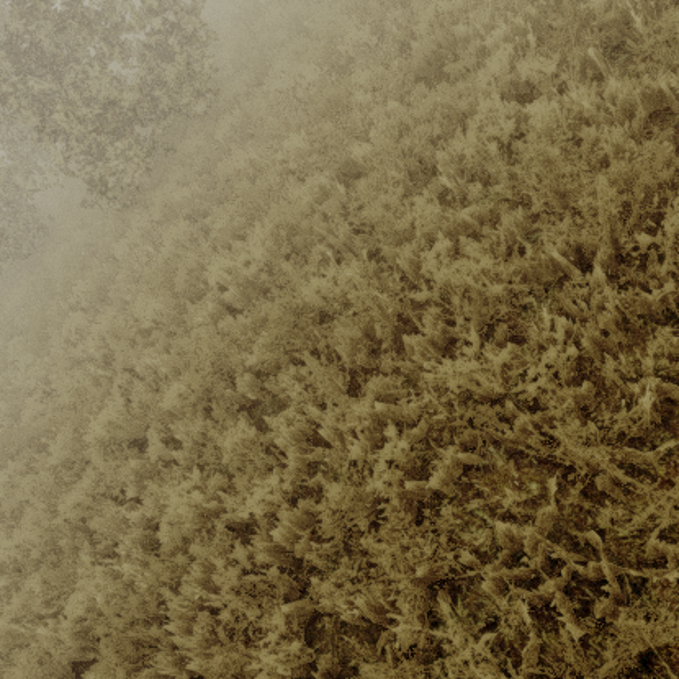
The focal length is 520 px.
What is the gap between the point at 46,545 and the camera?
5782mm

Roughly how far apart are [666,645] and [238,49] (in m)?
11.6

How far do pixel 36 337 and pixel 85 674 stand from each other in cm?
656

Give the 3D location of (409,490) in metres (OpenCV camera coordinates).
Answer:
(0.45, 1.02, 3.60)

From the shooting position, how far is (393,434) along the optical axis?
3773mm

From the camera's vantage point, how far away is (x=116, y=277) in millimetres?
8116

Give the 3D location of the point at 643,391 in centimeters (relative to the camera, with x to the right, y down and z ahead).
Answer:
(178, 31, 331)

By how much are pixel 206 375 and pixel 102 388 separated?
85.7 inches

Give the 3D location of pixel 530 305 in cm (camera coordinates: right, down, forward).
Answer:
(144, -26, 419)

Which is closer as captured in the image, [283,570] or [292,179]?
[283,570]

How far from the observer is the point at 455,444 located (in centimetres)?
393

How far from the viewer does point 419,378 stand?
441 centimetres

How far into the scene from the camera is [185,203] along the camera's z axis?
26.7 feet

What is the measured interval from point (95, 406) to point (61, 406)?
26.7 inches

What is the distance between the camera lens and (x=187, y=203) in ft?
26.9

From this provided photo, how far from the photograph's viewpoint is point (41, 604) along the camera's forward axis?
5196mm

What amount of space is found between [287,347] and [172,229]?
330 centimetres

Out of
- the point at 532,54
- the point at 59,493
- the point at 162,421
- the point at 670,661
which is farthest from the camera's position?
the point at 59,493

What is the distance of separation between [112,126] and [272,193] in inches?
153

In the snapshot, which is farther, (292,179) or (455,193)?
(292,179)

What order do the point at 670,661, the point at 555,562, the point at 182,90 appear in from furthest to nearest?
the point at 182,90
the point at 555,562
the point at 670,661

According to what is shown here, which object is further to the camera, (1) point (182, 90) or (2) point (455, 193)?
(1) point (182, 90)

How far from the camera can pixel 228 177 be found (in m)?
7.91
